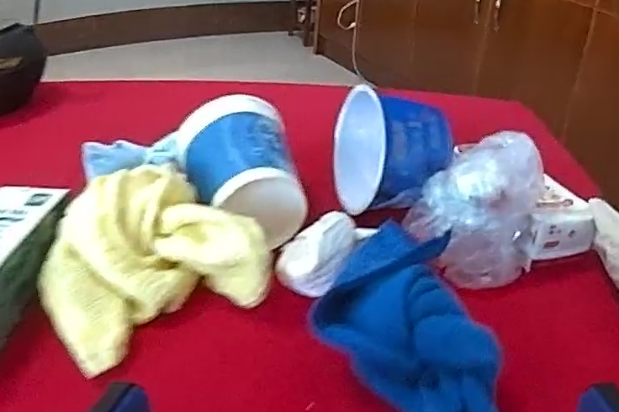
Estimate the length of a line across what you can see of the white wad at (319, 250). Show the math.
Physical size ≈ 4.7 cm
Opposite edges: (290, 288), (348, 215)
Apparent size = sqrt((348 - 290)^2 + (288 - 215)^2) = 93 px
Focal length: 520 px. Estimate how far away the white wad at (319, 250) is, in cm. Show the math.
Depth = focal length * physical size / apparent size = 520 * 4.7 / 93 = 26.3 cm
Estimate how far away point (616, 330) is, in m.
0.26
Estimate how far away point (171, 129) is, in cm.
43.2
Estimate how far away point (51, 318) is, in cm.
22.5
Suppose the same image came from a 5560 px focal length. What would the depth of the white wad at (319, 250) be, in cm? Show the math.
Depth = focal length * physical size / apparent size = 5560 * 4.7 / 93 = 281.0 cm
